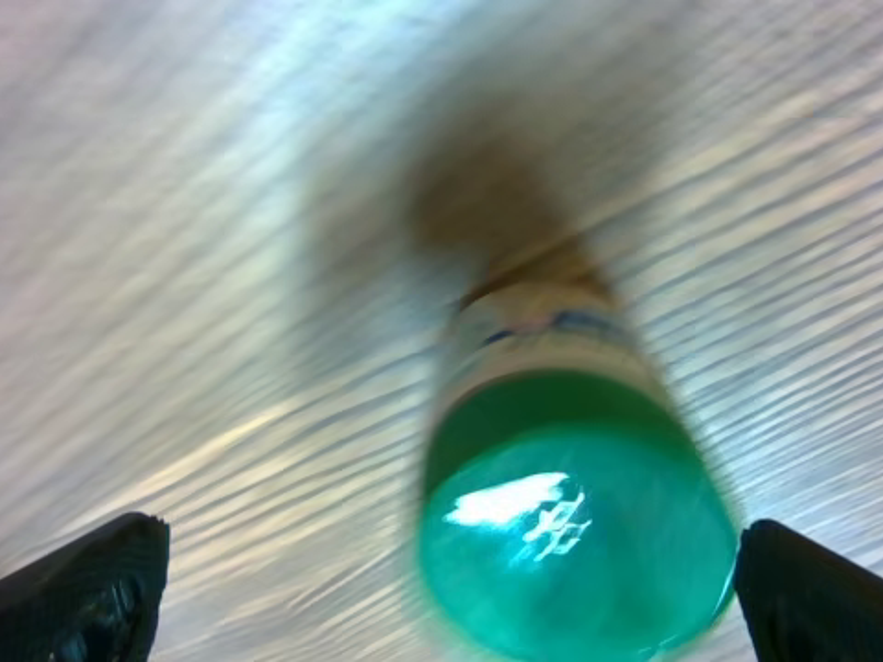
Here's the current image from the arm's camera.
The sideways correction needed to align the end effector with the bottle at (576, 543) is 22 millimeters right.
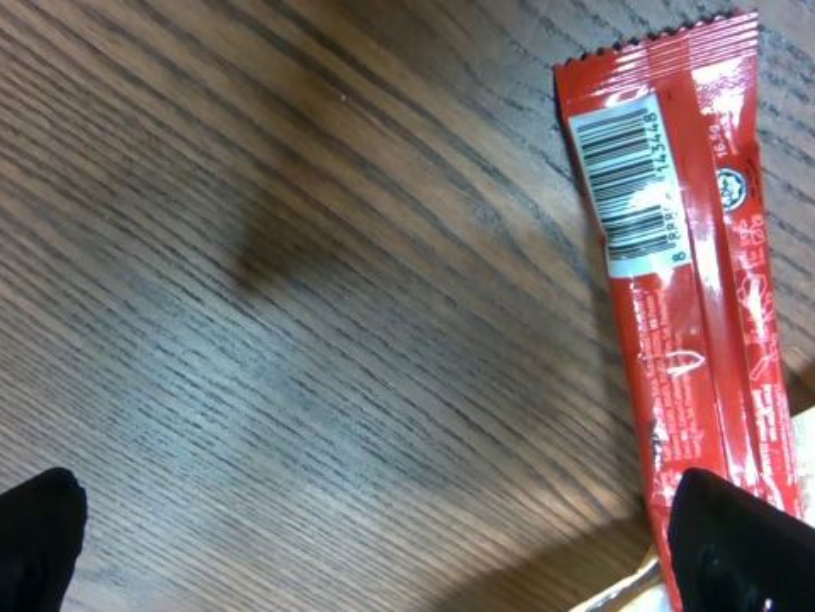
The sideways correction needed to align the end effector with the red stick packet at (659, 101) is 54 millimeters right.
